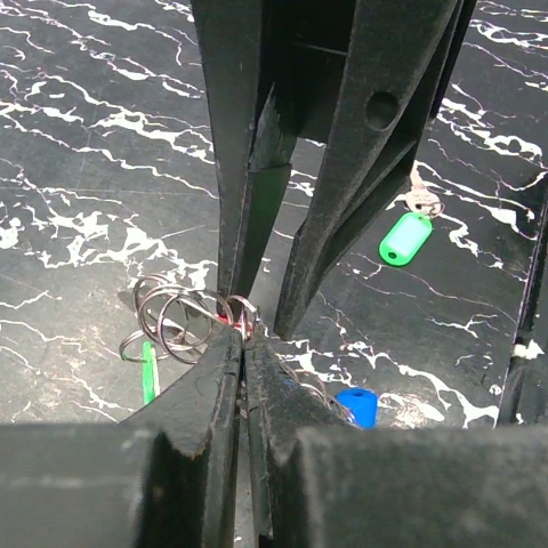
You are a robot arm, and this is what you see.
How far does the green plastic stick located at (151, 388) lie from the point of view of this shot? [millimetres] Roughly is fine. 270 millimeters.
